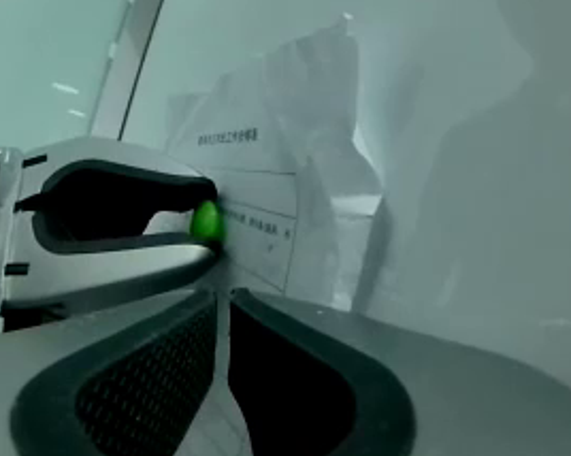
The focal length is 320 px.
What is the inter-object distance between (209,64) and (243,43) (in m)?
0.055

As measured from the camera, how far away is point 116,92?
1.417m

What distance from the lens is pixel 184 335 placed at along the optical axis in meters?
0.092

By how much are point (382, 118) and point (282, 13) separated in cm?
9.9

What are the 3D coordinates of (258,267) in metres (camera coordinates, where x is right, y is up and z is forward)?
(-0.011, -0.016, 0.136)

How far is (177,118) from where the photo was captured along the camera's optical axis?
0.232 meters

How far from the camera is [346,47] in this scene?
10.3cm

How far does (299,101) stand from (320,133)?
0.066ft

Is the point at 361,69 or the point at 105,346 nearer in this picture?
the point at 105,346

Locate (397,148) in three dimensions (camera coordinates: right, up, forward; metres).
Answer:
(0.032, 0.021, 0.089)

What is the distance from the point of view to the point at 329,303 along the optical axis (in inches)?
4.03

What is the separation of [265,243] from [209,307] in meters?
0.037

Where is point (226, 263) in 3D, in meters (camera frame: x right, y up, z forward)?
(-0.028, -0.017, 0.157)

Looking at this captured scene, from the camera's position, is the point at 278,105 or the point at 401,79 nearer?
the point at 401,79

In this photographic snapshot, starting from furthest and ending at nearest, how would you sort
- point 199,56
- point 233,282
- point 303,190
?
1. point 199,56
2. point 233,282
3. point 303,190

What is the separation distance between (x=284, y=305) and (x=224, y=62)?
0.549ft

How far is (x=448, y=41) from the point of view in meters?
0.075

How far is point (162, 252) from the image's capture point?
0.442 feet

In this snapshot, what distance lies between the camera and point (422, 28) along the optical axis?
0.081 meters

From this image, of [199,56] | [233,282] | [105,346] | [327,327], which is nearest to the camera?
[105,346]

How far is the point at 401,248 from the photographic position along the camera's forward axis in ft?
0.284

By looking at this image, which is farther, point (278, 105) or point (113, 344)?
point (278, 105)

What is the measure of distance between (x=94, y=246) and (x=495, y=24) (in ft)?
0.536
